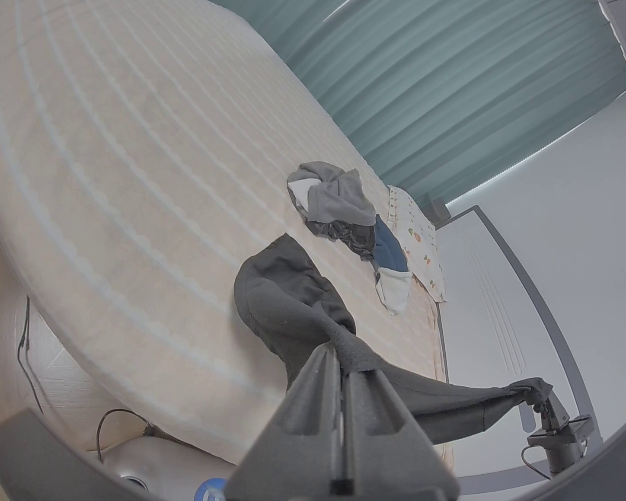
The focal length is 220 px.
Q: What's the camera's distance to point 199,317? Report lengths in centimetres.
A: 27.9 centimetres.
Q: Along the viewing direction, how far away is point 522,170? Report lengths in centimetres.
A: 112.4 centimetres.
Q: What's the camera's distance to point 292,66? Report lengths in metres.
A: 1.366 metres.
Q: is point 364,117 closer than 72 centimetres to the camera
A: No.
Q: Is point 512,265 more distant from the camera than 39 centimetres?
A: Yes.
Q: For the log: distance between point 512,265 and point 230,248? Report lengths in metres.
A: 1.088 metres.
